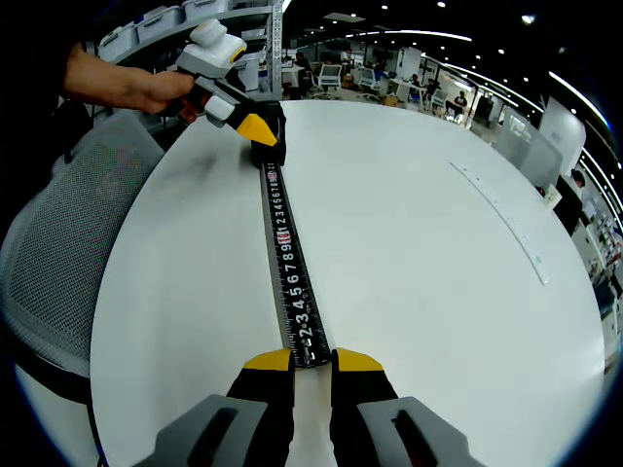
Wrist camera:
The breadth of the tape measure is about 0.024 m.
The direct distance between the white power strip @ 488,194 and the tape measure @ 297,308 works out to 0.408 m.
